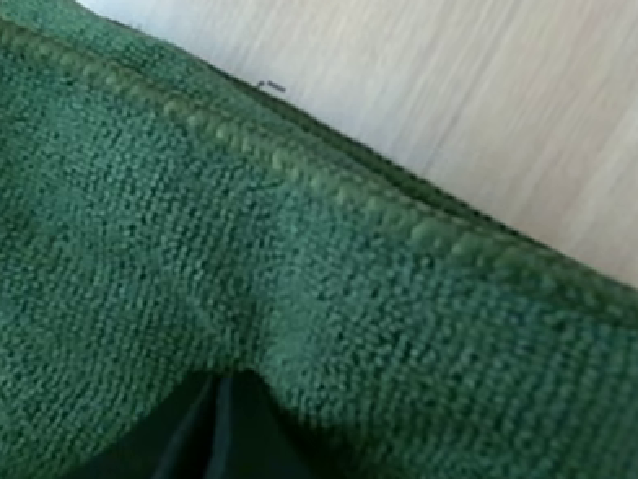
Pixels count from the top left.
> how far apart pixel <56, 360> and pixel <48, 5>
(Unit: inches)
3.1
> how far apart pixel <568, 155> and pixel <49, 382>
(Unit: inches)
4.1
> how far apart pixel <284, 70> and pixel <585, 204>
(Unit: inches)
2.5
